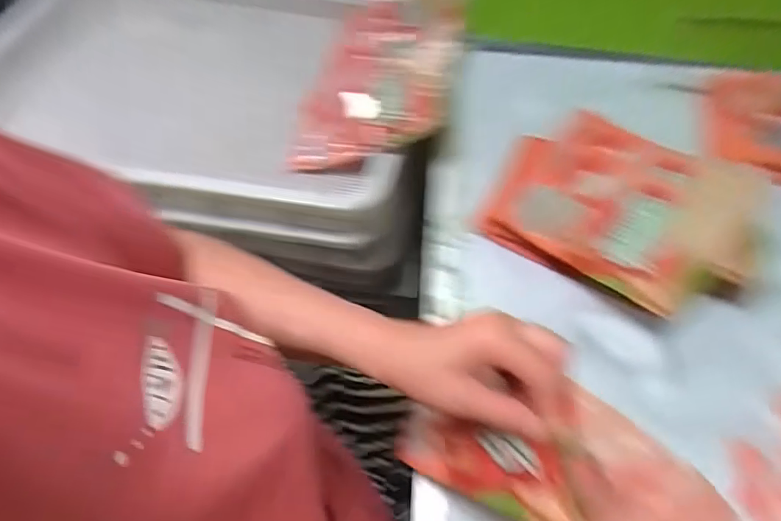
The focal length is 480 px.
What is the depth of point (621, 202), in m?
0.507
